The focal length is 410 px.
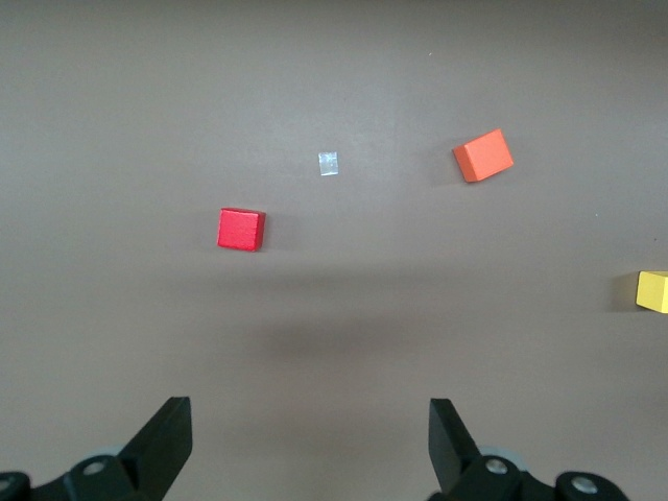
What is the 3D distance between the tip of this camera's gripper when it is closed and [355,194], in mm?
415

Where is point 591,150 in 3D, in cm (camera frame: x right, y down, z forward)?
(34.7, -14.2, 54.7)

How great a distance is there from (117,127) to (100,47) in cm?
10.2

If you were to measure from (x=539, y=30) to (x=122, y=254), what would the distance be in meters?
0.635

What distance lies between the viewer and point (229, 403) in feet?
1.942

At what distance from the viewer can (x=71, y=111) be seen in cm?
53.0

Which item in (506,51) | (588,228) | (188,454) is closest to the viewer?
(188,454)

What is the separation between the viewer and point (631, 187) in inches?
21.83

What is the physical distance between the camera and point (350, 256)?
56.4 centimetres

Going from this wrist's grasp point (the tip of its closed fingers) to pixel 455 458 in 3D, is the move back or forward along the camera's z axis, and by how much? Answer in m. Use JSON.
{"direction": "back", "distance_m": 0.049}

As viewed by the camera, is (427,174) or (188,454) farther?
(427,174)

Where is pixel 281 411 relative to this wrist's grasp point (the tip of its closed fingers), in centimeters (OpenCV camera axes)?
(-7.2, 16.9, 43.1)

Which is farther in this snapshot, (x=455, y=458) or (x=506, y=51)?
(x=506, y=51)

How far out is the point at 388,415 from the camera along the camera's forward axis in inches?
23.53

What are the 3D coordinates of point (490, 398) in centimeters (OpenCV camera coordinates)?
(22.6, 21.2, 59.6)

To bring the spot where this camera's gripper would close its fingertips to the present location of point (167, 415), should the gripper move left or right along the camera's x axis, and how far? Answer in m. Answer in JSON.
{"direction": "left", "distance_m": 0.046}

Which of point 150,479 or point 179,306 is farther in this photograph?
point 179,306

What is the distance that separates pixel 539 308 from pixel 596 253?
0.111 m

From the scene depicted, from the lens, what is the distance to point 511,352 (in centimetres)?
58.6

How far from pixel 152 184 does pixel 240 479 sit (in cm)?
45.4

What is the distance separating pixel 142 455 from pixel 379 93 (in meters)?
0.511

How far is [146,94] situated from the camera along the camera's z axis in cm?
52.9

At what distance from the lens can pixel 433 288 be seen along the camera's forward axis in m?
0.571

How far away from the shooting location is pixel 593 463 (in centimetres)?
61.4

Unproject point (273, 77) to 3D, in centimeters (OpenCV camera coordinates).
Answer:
(-8.3, -23.2, 52.8)

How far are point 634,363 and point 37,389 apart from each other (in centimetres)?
87.7

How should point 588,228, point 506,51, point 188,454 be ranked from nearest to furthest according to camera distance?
1. point 188,454
2. point 506,51
3. point 588,228
